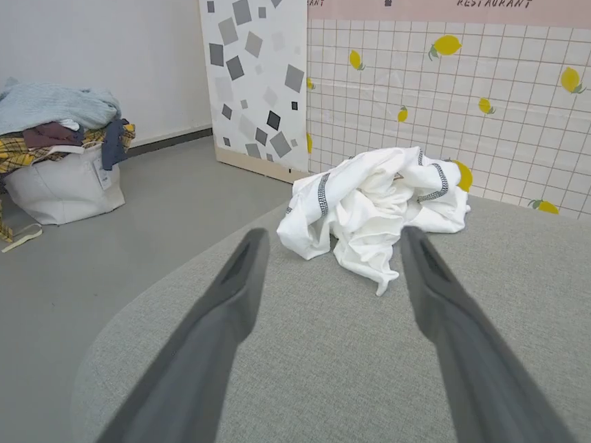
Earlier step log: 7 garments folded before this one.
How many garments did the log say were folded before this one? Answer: The log said 7 garments were folded.
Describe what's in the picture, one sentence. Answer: Two dark gripper fingers point at a crumpled white cloth on a grey surface, with a lemon-patterned grid backdrop behind it and a white bag piled with clothes off to the left.
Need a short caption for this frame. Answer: Gripper facing a crumpled white cloth
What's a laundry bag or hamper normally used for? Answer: Holding clothes for washing
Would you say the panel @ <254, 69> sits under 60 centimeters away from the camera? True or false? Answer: False.
